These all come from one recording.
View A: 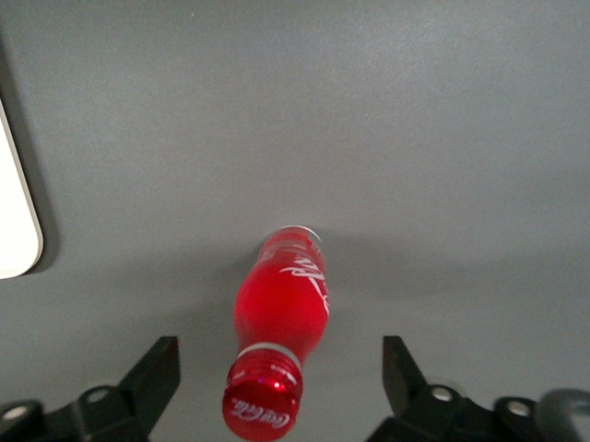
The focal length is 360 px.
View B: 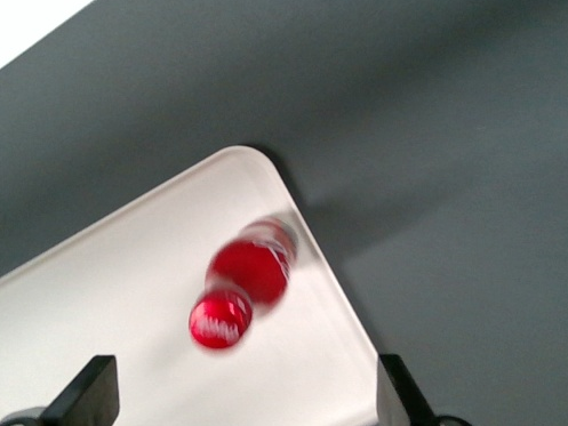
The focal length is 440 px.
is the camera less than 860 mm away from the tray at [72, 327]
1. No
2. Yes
2
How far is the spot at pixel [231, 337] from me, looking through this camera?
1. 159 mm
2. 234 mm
2
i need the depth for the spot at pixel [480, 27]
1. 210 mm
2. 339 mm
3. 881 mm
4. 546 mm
2
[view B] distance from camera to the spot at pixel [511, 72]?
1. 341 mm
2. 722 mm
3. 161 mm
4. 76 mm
1
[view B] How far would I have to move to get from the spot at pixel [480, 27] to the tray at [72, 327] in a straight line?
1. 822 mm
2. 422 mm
2
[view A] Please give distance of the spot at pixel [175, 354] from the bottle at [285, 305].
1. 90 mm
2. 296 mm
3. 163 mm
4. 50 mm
4
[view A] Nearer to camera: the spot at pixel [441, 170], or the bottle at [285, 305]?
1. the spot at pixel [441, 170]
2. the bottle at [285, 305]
2
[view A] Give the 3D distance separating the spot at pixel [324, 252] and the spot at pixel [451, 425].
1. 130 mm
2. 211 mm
2
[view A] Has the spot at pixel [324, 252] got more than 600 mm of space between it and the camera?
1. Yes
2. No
2
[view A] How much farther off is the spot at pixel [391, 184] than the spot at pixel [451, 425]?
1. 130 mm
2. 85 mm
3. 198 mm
3
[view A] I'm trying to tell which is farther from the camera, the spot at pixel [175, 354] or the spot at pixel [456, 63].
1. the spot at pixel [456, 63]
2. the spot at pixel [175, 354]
1
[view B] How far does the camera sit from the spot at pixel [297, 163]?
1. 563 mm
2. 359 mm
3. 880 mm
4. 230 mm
2
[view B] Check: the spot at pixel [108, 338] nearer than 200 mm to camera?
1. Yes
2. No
2
